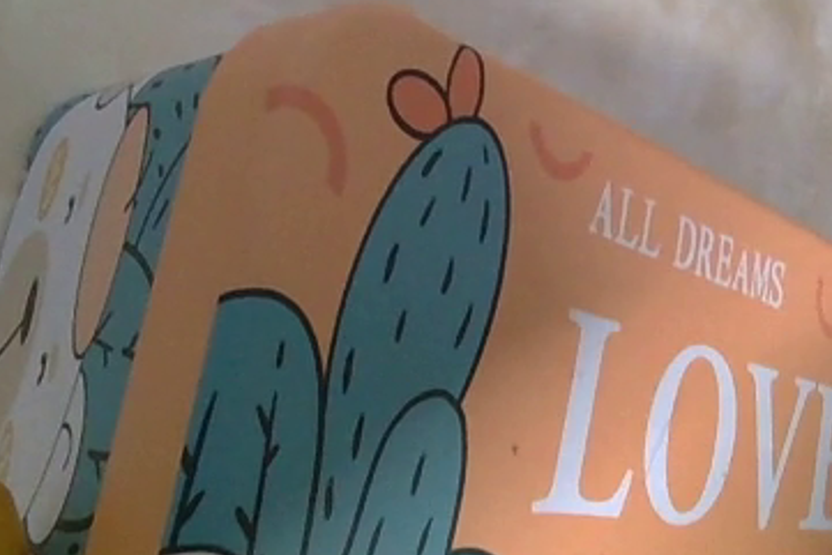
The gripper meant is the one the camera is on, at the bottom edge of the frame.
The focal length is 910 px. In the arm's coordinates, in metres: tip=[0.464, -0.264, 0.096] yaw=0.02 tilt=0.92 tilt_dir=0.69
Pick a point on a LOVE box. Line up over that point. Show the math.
LOVE box: at (508, 431)
Spot straight below the gripper: (453, 529)
Gap right in the picture ~ 0.008 m
Gap up in the picture ~ 0.009 m
Picture right, in the arm's axes = (cos(yaw), sin(yaw)) = (cos(0.02), sin(0.02)) = (1.000, 0.020)
Picture up, in the arm's axes = (-sin(yaw), cos(yaw)) = (-0.020, 1.000)
Move = gap right * picture right + gap up * picture up = 0.008 * (1.000, 0.020) + 0.009 * (-0.020, 1.000) = (0.008, 0.009) m
Goal = tip + move = (0.464, -0.264) + (0.008, 0.009) = (0.472, -0.255) m
Distance to move = sqrt(0.008**2 + 0.009**2) = 0.012 m
Lined up already (within 0.02 m)? 0.012 < 0.02, so yes
